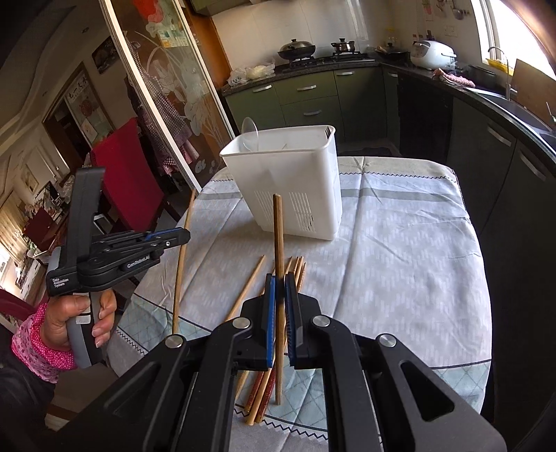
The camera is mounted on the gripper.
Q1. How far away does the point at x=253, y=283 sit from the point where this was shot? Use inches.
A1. About 12.0 inches.

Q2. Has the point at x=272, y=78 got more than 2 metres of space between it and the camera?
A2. No.

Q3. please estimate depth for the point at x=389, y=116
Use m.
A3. About 1.403 metres.

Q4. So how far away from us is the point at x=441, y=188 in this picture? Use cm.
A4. About 31.0 centimetres.

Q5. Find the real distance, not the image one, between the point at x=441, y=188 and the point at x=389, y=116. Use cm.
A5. About 151.2 centimetres.

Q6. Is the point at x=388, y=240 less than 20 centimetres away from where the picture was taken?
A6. No.

